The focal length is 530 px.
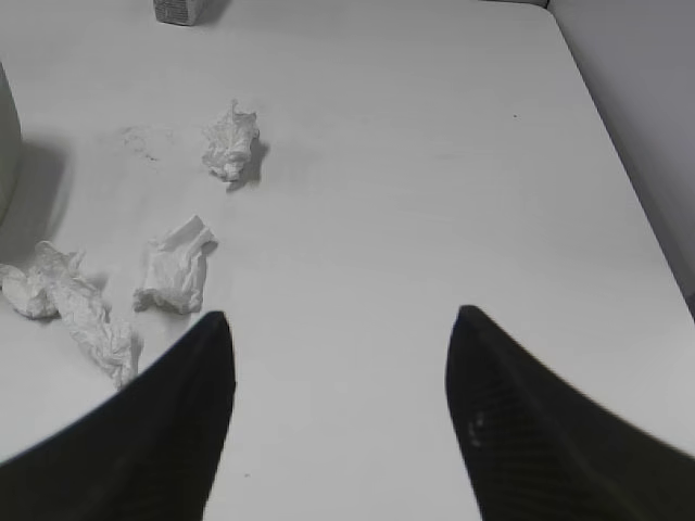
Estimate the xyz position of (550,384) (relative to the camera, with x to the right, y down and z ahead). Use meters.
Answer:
(0.033, 0.023, 0.087)

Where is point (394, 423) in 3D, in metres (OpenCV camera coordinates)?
(0.027, 0.109, 0.318)

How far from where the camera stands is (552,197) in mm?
446

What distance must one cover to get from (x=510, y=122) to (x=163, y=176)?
1.031ft

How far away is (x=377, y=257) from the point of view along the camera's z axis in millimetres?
394

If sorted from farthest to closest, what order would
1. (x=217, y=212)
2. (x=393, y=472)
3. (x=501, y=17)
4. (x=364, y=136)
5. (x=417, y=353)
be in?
(x=501, y=17) > (x=364, y=136) > (x=217, y=212) > (x=417, y=353) > (x=393, y=472)

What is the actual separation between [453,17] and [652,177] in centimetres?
27.6

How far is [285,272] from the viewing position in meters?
0.379

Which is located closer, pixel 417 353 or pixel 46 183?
pixel 417 353

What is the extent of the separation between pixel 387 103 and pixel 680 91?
25.2 centimetres

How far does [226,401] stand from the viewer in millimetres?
111

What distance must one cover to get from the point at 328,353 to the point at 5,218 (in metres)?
0.255

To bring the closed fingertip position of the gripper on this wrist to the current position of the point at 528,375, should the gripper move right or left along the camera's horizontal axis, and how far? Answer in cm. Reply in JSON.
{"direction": "right", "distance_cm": 3.1}

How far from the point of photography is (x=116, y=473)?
63 mm

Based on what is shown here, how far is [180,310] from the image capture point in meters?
0.348

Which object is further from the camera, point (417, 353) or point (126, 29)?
point (126, 29)

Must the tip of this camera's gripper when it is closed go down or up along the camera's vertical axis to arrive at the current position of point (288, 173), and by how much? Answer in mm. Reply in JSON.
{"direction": "up", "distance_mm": 81}

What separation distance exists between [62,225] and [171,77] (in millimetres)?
187

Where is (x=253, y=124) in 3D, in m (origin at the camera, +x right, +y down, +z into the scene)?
(-0.081, -0.097, 0.446)

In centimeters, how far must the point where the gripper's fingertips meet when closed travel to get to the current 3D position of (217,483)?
21.1

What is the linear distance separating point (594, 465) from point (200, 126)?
17.69 inches

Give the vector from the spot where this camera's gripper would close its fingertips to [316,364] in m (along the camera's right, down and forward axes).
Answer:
(-0.020, 0.053, 0.217)

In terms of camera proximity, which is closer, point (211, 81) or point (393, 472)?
point (393, 472)

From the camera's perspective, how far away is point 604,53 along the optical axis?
0.564 metres

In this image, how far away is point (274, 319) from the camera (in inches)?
13.97

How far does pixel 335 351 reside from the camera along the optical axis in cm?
34.4

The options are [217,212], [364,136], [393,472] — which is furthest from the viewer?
[364,136]
